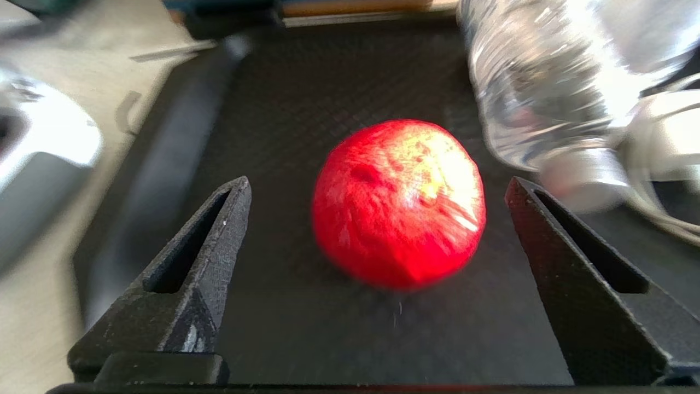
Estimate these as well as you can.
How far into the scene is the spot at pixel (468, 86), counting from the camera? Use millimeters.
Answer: That's 303 millimeters.
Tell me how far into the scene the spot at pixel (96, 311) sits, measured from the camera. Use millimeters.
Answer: It's about 208 millimeters away.
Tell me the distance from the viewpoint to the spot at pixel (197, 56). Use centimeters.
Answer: Depth: 34.8 centimeters.
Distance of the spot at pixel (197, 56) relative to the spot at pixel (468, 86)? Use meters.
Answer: approx 0.261 meters
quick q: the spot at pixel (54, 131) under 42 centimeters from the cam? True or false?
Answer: true
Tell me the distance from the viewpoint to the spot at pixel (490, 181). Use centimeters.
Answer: Somewhere near 25.0 centimeters.
